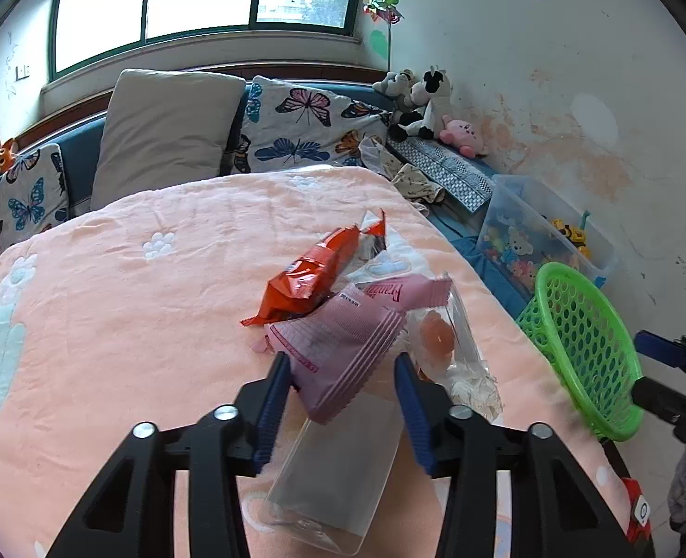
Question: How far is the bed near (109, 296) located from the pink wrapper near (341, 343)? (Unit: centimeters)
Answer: approx. 24.1 centimeters

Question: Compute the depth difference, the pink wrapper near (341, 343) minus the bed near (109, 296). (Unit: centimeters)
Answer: approx. -8.6 centimeters

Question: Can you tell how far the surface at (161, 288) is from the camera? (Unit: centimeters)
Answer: approx. 22.5 centimeters

